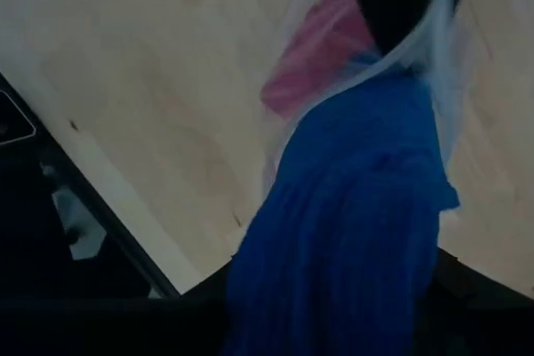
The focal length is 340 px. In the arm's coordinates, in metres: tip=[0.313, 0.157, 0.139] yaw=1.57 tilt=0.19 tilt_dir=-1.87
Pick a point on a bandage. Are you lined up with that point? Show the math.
Bandage: pixel (349, 200)
Where the gripper would land: (334, 229)
Offset right in the picture ≈ 0.006 m
Offset up in the picture ≈ 0.022 m
Picture right, in the arm's axes = (cos(yaw), sin(yaw)) = (cos(1.57), sin(1.57)) = (0.001, 1.000)
Picture up, in the arm's axes = (-sin(yaw), cos(yaw)) = (-1.000, 0.001)
Move = offset right × picture right + offset up × picture up = 0.006 × (0.001, 1.000) + 0.022 × (-1.000, 0.001) = (-0.022, 0.006) m
Target = tip + move = (0.313, 0.157) + (-0.022, 0.006) = (0.291, 0.163) m
Length of the move = √((-0.022)² + 0.006²) = 0.023 m
Lined up (within 0.02 m)? 0.023 ≥ 0.02, so no
